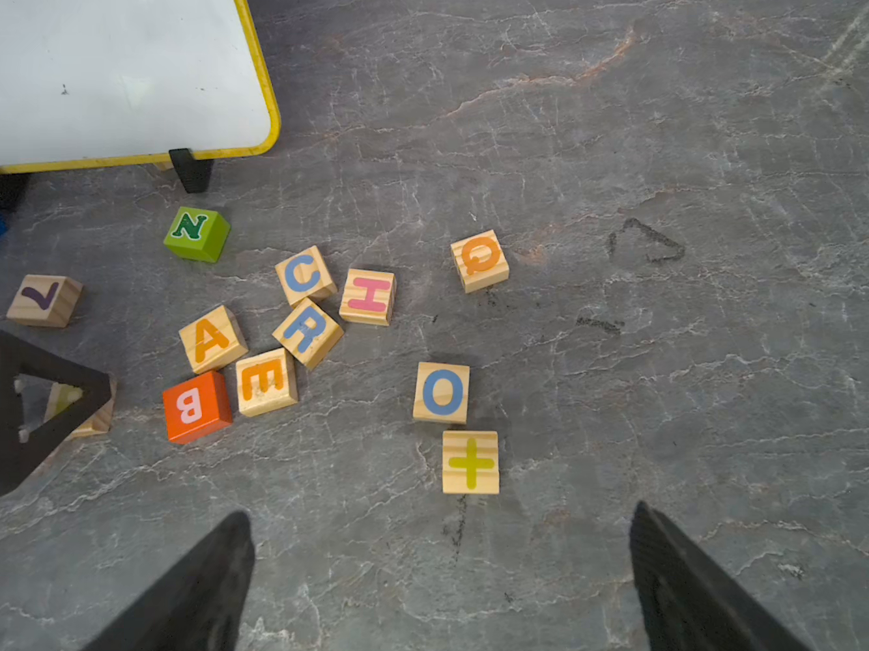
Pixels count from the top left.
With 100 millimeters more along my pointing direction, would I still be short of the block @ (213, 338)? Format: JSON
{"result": true}
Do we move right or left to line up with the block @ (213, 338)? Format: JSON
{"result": "left"}
